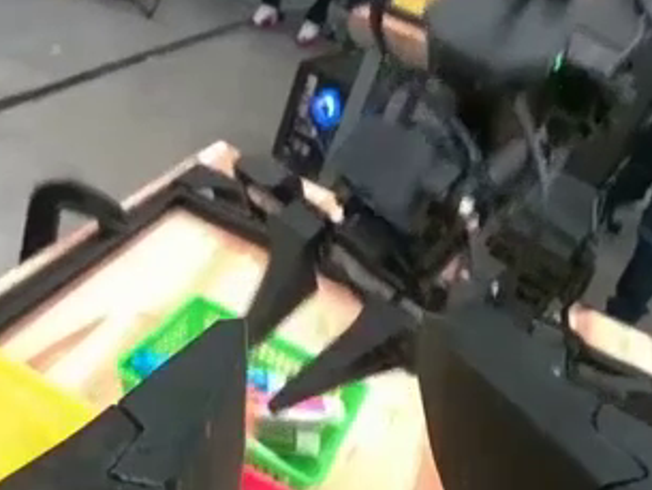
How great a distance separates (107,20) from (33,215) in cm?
341.6

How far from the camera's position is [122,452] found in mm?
63

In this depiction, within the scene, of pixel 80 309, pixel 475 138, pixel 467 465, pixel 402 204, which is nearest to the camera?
pixel 467 465

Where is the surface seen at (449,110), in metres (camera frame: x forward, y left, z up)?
(0.338, -0.059, 0.065)

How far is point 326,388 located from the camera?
1.098 feet

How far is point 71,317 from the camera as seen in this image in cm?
54.7

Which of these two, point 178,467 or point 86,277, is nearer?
point 178,467

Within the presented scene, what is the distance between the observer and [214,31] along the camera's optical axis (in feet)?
13.581

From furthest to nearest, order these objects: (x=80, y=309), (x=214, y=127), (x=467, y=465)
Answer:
(x=214, y=127) > (x=80, y=309) > (x=467, y=465)

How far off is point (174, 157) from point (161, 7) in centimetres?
197.6

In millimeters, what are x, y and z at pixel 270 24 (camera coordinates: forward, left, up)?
(4515, 372, 1450)

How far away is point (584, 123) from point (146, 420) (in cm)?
36.2

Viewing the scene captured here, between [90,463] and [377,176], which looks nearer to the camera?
[90,463]

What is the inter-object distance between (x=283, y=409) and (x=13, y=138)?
7.818 feet

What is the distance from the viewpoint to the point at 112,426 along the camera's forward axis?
68mm

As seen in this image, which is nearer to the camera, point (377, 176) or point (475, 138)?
point (377, 176)

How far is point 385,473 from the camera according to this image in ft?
1.716

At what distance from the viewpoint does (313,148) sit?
97.89 inches

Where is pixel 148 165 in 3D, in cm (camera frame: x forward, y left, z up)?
(253.3, 66.3, 29.4)

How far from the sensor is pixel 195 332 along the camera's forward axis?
1.742 ft

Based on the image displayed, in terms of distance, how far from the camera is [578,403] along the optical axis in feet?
0.255

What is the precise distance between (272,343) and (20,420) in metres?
0.185

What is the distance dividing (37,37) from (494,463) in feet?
11.802
